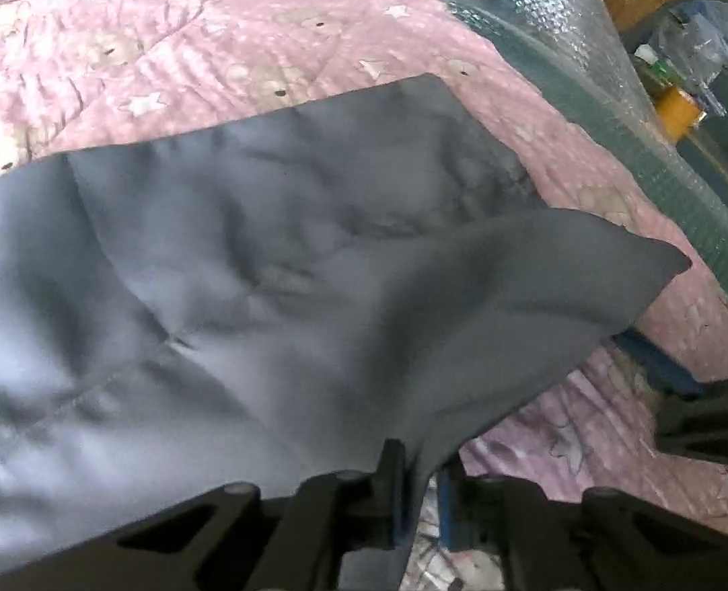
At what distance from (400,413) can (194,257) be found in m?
0.103

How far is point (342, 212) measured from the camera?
230mm

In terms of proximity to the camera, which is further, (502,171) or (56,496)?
(502,171)

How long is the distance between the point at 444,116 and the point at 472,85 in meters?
0.067

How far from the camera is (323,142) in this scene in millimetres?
256

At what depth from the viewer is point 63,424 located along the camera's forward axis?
145 mm

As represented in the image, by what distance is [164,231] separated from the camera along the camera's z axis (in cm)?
20.0

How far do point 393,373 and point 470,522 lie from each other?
0.083 m

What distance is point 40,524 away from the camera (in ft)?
0.397

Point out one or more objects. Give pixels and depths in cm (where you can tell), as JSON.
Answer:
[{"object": "grey garment", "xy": [184, 287], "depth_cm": 18.7}, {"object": "pink bedspread", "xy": [184, 58]}, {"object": "yellow tape roll", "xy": [678, 112]}]

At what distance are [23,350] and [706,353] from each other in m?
0.357

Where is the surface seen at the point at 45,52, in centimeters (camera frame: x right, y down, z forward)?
(-20.9, -16.0, 25.0)

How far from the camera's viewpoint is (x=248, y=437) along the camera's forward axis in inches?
6.28

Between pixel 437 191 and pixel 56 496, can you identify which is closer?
pixel 56 496

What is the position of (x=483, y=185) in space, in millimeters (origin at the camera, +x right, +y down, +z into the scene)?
(65, -62, 271)

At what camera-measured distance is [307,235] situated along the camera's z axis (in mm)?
217

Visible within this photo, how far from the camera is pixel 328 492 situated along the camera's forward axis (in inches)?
3.49

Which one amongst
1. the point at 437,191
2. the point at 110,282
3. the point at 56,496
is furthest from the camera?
the point at 437,191
